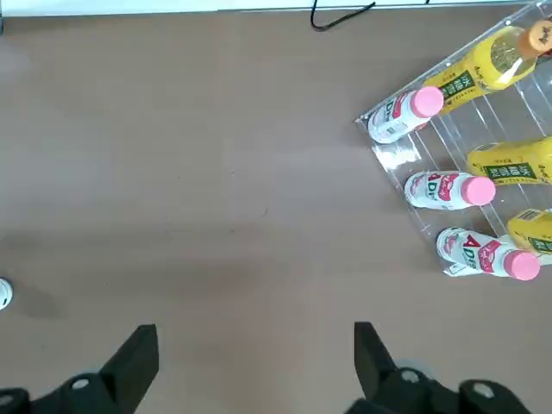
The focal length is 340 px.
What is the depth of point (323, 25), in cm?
62.5
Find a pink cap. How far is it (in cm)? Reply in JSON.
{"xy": [426, 103], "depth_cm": 43.8}
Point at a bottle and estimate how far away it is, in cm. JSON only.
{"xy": [503, 58], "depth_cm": 36.4}
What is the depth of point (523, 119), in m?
0.62
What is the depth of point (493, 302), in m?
0.66
